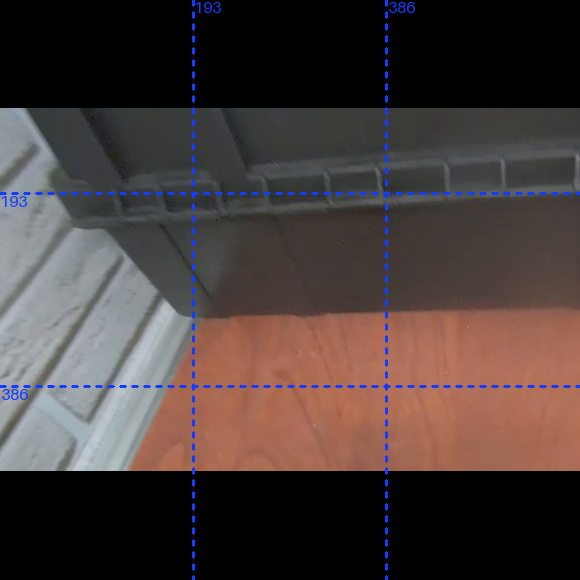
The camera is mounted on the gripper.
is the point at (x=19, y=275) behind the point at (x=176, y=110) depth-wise Yes.
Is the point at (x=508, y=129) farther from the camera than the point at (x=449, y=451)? No.
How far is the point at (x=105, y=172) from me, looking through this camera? About 294 mm.
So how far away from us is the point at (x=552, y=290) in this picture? About 269 mm.
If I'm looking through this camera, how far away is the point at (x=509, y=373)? About 266 mm.
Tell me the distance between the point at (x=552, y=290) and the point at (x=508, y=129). About 117 mm.
